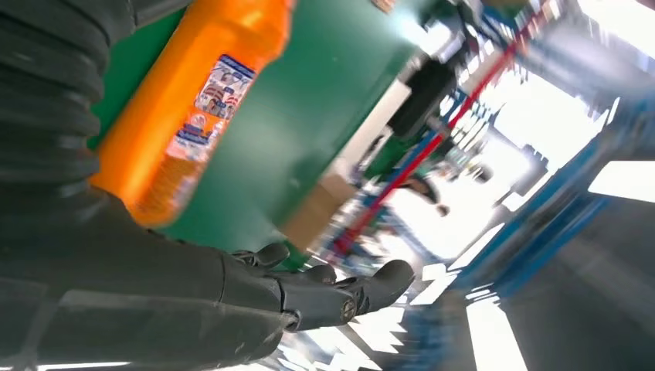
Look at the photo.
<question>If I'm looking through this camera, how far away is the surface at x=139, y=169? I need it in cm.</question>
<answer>approx. 28.2 cm</answer>
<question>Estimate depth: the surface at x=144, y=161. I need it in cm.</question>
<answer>approx. 28.1 cm</answer>
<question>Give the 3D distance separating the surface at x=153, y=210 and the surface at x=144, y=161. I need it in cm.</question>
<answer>approx. 6.0 cm</answer>
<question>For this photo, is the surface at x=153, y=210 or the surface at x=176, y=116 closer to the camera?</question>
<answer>the surface at x=176, y=116</answer>
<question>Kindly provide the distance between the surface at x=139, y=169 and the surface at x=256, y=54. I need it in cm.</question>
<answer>approx. 14.1 cm</answer>
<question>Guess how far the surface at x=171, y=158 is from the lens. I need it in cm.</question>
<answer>approx. 29.4 cm</answer>
